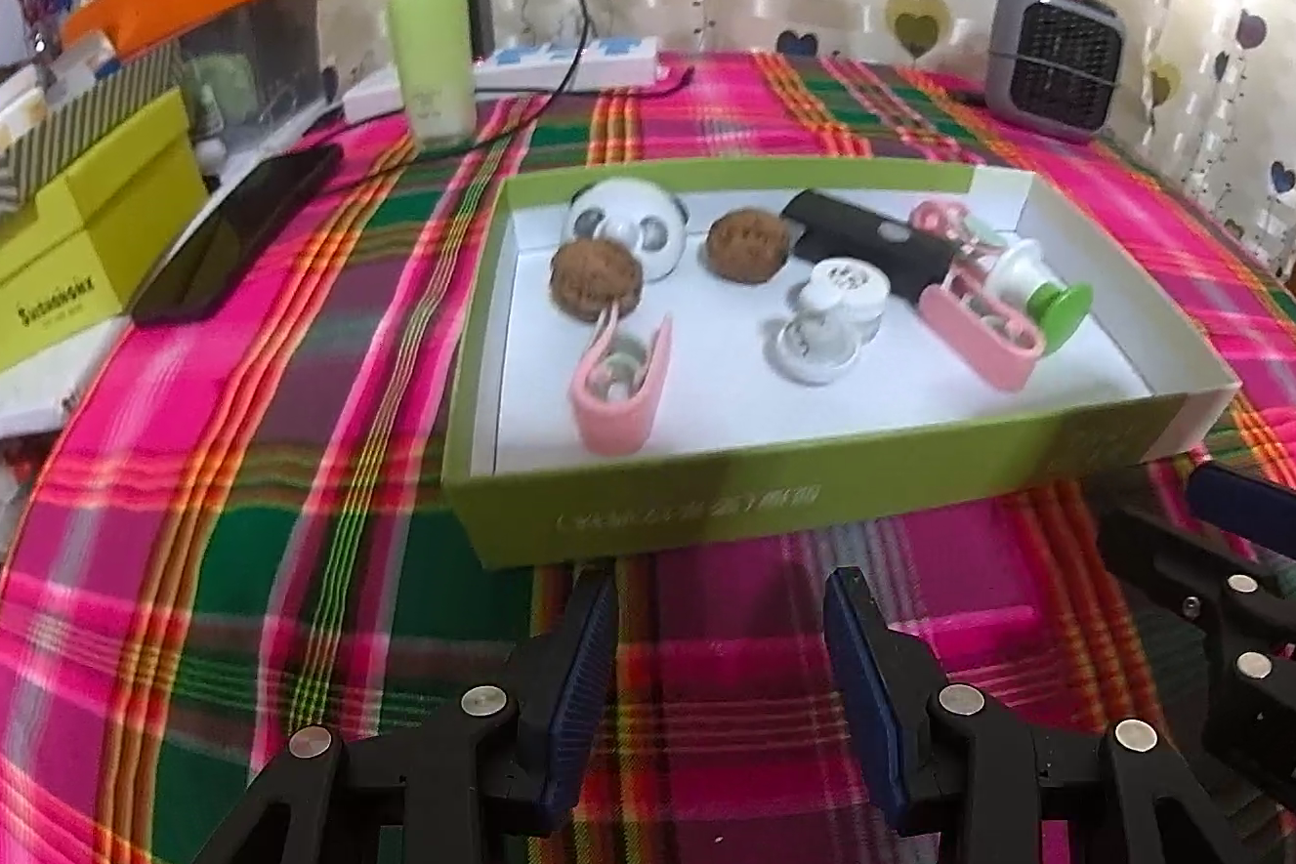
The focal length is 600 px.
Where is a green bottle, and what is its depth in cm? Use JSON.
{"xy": [429, 12], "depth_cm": 25.0}
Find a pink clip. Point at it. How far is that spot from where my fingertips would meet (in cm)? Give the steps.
Where the fingertips would meet: at (717, 588), depth ≈ 13.1 cm
Pink clip: at (619, 378), depth ≈ 16.2 cm
Forward = object depth - fingertip depth = 16.2 - 13.1 = 3.1 cm
Right of the fingertips ≈ -2.7 cm
Down from the fingertips ≈ -4.9 cm
Distance = √(forward² + right² + down²) = √(3.1² + (-2.7)² + (-4.9)²) = 6.4 cm
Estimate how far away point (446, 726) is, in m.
0.069
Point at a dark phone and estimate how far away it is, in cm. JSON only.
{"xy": [218, 254], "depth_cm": 22.3}
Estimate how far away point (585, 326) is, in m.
0.199
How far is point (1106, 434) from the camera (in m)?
0.147
